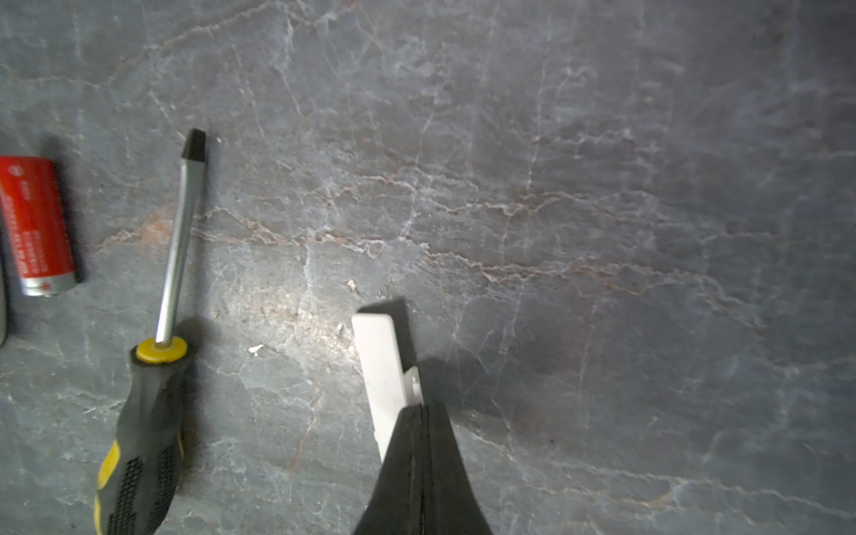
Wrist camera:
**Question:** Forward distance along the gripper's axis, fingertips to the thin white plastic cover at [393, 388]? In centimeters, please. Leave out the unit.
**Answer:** 0.9

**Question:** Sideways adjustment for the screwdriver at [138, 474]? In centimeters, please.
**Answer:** left: 10.4

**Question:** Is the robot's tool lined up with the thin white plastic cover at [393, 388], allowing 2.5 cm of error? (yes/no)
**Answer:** yes

